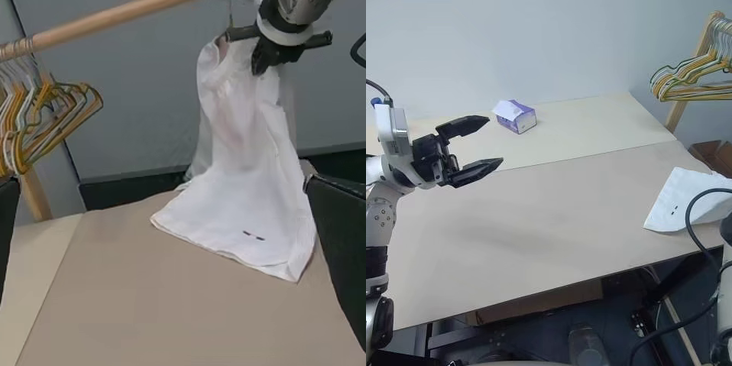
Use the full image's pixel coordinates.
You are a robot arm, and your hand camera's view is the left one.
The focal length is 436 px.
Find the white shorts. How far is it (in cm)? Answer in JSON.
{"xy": [242, 187], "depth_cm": 64.2}
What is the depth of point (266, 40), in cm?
49.9
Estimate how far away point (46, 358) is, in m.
0.451
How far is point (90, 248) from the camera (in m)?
0.649
